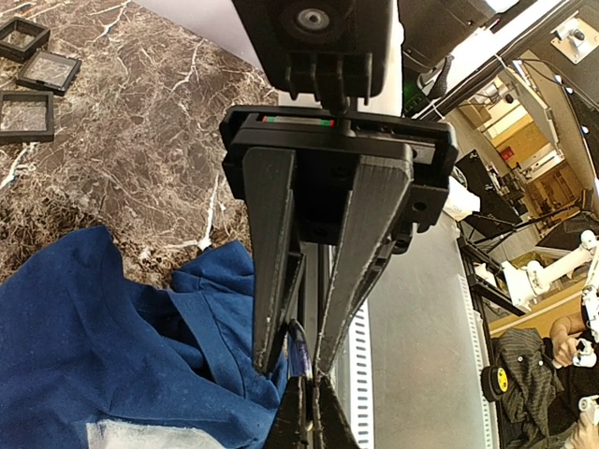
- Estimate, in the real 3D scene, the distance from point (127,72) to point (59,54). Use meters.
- roughly 0.103 m
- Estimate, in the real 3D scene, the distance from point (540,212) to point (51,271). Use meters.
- roughly 5.385 m
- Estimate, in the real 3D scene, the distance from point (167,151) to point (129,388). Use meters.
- roughly 0.267 m
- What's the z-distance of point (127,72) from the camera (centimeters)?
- roughly 37.1 cm
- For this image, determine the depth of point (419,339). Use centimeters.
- roughly 46.5 cm
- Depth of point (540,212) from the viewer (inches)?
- roughly 152.5 in
